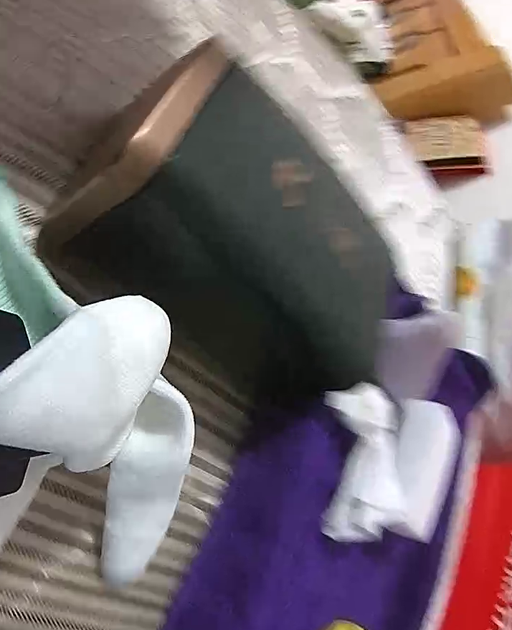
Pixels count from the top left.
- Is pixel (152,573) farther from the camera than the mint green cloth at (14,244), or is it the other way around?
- From the camera's viewpoint, the farther of pixel (152,573) and the mint green cloth at (14,244) is pixel (152,573).
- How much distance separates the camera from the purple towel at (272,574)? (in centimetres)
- From the viewpoint of this photo, the purple towel at (272,574) is 14.3cm away.
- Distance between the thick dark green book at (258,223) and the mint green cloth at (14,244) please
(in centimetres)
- The straight-line distance between the thick dark green book at (258,223) and the mint green cloth at (14,244) is 7.2cm.
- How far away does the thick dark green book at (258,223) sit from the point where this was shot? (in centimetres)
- From where the picture was taken, the thick dark green book at (258,223) is about 12.7cm away.
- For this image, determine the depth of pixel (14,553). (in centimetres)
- The depth at pixel (14,553) is 11.2cm.
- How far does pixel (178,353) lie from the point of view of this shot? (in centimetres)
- The z-distance from the camera to pixel (178,353) is 17.6cm.
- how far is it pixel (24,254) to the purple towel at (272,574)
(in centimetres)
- The direct distance between pixel (24,254) and the purple towel at (272,574) works out to 14.0cm.
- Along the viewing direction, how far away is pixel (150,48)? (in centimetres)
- In this image, the depth of pixel (150,48) is roughly 19.9cm.
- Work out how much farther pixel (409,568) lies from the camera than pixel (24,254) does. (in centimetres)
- The camera's distance to pixel (409,568) is greater than its distance to pixel (24,254) by 15.4cm.
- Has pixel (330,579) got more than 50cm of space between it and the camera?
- no
